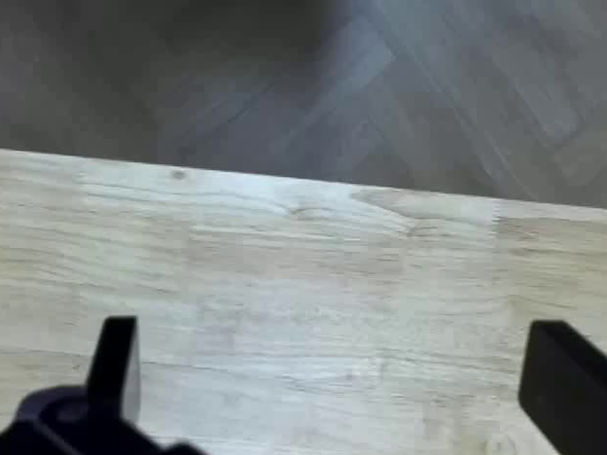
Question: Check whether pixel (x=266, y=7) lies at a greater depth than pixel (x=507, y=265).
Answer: Yep.

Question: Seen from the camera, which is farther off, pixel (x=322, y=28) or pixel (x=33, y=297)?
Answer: Pixel (x=322, y=28).

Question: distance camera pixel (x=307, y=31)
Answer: About 1.310 m.

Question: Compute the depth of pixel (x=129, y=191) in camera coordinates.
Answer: About 0.478 m.

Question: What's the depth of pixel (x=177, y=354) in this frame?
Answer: About 0.494 m.

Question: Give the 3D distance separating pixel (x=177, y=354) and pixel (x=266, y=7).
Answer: About 0.938 m.

